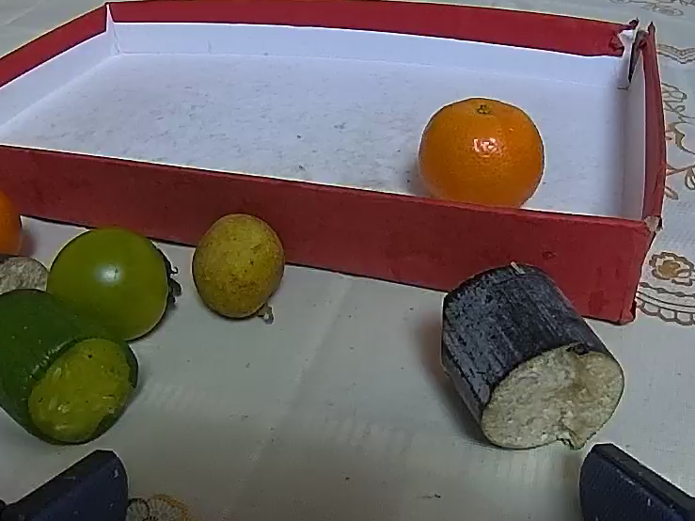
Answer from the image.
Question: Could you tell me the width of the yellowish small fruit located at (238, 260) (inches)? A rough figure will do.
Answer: Around 1 inch, I'd say.

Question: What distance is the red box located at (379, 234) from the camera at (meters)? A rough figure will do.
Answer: The depth is 0.21 meters.

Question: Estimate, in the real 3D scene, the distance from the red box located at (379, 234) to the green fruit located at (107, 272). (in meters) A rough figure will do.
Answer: Close to 0.08 meters.

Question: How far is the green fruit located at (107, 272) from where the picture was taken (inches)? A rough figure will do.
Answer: 7 inches, roughly.

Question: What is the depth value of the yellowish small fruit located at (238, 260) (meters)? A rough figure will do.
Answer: Estimated at 0.20 meters.

